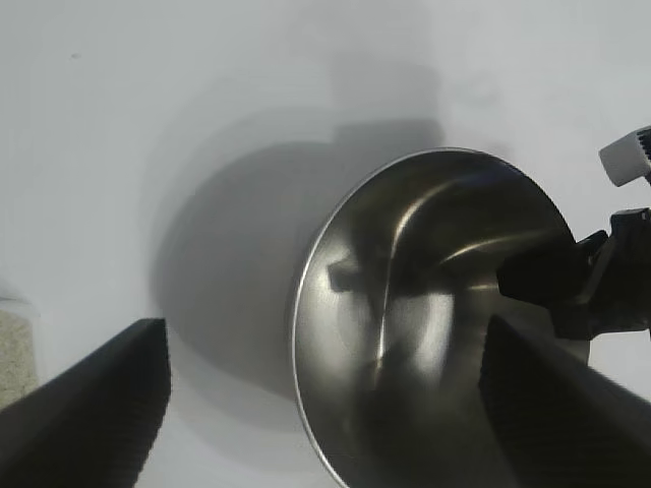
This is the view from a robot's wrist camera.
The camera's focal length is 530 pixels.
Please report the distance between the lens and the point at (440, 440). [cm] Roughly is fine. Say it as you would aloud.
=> Thirty centimetres.
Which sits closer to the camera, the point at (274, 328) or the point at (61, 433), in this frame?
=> The point at (61, 433).
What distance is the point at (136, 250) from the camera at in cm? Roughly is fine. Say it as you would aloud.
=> Thirty-three centimetres.
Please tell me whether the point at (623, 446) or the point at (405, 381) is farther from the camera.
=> The point at (405, 381).
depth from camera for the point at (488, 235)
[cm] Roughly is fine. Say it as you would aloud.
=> Thirty-two centimetres.
